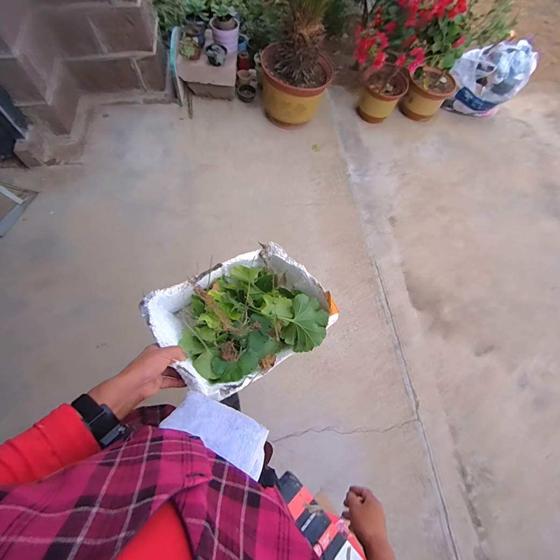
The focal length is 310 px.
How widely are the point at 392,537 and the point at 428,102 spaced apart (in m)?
2.416

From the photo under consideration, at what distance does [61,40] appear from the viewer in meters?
1.426

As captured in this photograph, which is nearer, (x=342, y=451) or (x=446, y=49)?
(x=342, y=451)

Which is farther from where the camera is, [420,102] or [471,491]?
[420,102]

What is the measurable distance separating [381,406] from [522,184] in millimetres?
1800

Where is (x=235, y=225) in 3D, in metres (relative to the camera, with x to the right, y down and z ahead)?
(-0.226, -0.278, 1.570)

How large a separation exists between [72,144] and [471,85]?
2475mm

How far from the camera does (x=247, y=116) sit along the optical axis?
194.4cm

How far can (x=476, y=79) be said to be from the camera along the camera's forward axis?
202.6 cm

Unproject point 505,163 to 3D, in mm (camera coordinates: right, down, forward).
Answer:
(1543, -798, 2104)

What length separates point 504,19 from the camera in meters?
1.673

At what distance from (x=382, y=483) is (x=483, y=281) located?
3.989 ft

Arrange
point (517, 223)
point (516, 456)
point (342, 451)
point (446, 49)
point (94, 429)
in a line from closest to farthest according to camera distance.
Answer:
1. point (94, 429)
2. point (342, 451)
3. point (516, 456)
4. point (446, 49)
5. point (517, 223)

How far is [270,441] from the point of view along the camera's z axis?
1.241 meters

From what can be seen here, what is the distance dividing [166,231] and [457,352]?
5.125 feet

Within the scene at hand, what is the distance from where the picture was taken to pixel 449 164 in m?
2.088

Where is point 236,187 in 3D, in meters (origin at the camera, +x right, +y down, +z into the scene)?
(-0.246, -0.526, 1.750)

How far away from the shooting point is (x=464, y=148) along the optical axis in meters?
2.127

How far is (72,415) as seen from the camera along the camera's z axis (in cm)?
38.6

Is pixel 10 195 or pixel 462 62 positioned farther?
pixel 462 62

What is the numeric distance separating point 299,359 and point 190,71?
1636mm

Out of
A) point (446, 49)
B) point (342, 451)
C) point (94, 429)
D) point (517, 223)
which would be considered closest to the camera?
point (94, 429)

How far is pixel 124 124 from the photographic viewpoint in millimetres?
1766
